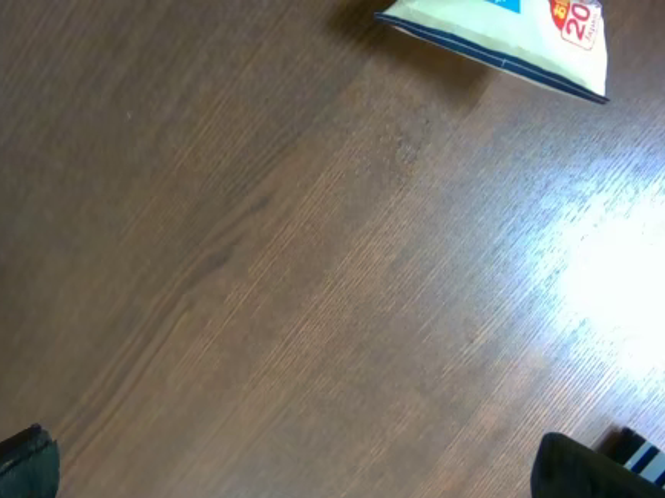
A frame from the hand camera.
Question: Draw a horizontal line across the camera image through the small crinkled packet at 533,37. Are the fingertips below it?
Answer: Yes.

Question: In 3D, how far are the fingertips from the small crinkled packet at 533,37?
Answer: 279 mm.

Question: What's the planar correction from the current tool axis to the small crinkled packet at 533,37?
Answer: Right 132 mm, up 77 mm.

